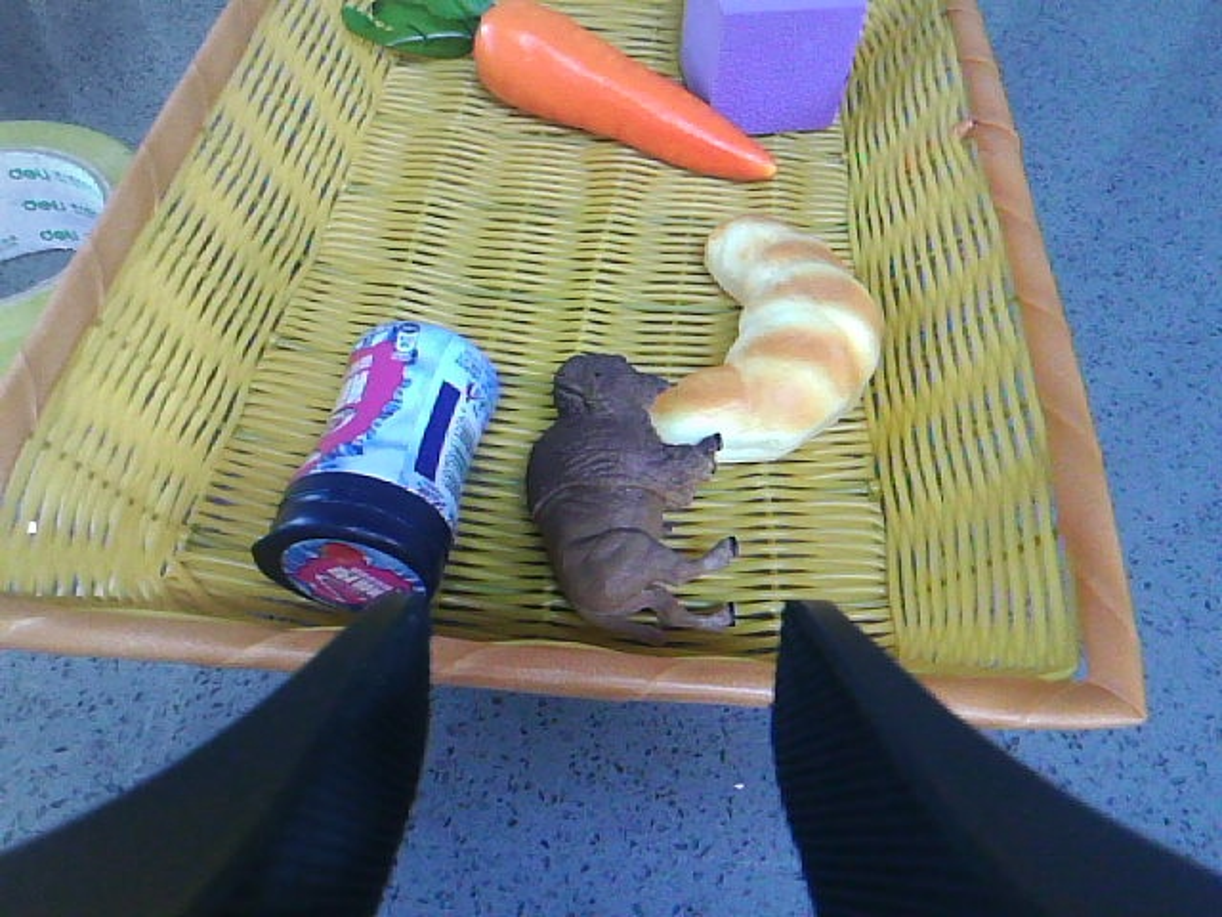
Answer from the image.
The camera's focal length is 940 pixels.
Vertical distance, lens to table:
0.279 m
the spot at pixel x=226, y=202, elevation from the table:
0.052 m
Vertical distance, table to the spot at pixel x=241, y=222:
0.044 m
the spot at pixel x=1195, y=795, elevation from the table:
0.000 m
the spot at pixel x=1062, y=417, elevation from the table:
0.073 m
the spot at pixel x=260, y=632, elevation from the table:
0.084 m
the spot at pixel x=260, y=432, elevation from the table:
0.017 m
